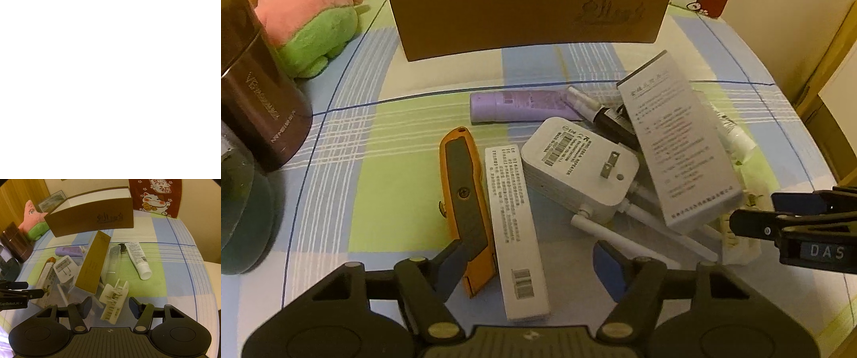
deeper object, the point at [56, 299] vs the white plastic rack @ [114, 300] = point at [56, 299]
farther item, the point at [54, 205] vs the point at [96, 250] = point at [54, 205]
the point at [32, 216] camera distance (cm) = 35
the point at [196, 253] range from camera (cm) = 24
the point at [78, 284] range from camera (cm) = 15
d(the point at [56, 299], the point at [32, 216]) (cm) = 46
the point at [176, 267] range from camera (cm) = 23
